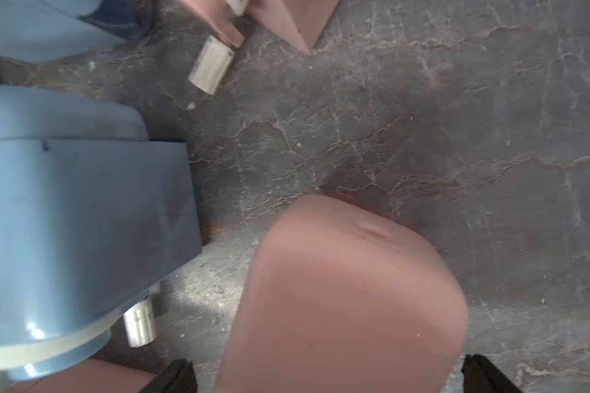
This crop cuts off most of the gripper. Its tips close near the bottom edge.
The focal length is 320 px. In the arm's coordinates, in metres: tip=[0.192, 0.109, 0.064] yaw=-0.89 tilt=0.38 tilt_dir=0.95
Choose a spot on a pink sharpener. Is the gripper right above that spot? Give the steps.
Pink sharpener: pixel (344, 332)
Where the gripper would land: (327, 384)
Gap right in the image ≈ 0.005 m
Gap up in the image ≈ 0.023 m
Image right, in the arm's axes = (cos(yaw), sin(yaw)) = (cos(-0.89), sin(-0.89)) = (0.629, -0.777)
Image up, in the arm's axes = (-sin(yaw), cos(yaw)) = (0.777, 0.629)
Move = gap right × image right + gap up × image up = 0.005 × (0.629, -0.777) + 0.023 × (0.777, 0.629) = (0.021, 0.011) m
Goal = tip + move = (0.192, 0.109) + (0.021, 0.011) = (0.213, 0.120) m
Distance to move = √(0.021² + 0.011²) = 0.024 m
Lined up (within 0.02 m)? 0.024 ≥ 0.02, so no
